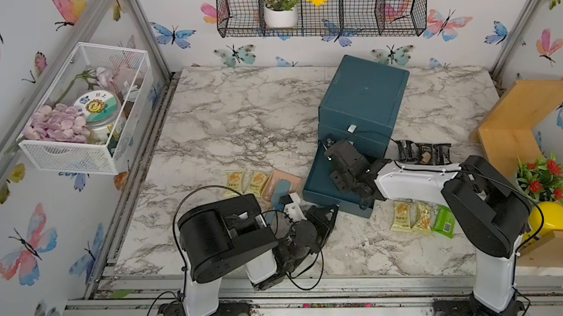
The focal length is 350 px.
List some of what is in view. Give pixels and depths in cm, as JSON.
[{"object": "pink wooden brush tray", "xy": [269, 192], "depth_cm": 94.3}, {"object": "yellow toy on shelf", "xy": [555, 214], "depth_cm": 72.2}, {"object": "teal handled brush", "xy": [282, 189], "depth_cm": 94.4}, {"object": "dark teal drawer cabinet", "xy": [364, 101], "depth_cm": 85.8}, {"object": "red flower green plant", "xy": [544, 179], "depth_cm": 76.2}]
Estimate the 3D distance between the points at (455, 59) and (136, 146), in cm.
110.5
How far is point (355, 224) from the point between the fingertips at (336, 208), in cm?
6.7
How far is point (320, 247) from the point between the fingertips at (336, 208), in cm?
10.7
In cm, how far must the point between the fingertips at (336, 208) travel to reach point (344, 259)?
12.3
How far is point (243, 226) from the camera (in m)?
0.556
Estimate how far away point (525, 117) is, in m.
0.940
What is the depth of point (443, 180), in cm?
54.7
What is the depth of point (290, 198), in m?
0.859
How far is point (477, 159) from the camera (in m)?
0.546
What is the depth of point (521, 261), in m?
0.771
